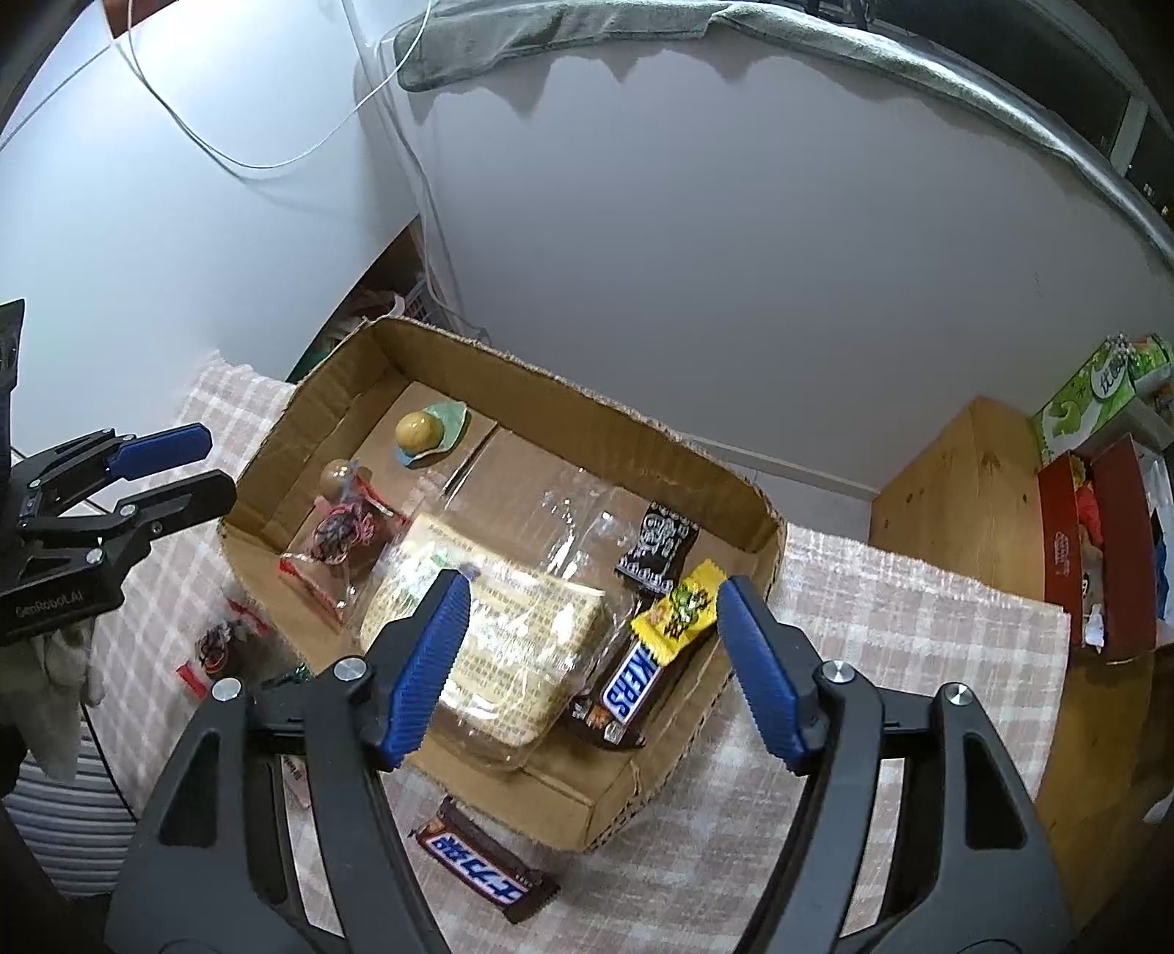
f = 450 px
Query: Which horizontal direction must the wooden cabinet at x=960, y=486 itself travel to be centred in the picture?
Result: left
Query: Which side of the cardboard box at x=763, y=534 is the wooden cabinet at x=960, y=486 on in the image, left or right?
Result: right
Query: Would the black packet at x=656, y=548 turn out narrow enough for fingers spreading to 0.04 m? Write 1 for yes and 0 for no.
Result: 1
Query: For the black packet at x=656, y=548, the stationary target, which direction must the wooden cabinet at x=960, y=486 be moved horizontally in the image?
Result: left
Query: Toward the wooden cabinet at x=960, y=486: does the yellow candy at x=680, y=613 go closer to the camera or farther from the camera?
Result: farther
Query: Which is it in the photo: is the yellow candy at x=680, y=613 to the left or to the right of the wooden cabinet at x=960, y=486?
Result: left
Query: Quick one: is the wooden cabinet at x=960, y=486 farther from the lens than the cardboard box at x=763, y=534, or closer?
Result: farther
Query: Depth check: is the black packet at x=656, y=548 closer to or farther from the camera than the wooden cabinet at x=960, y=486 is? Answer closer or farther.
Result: closer
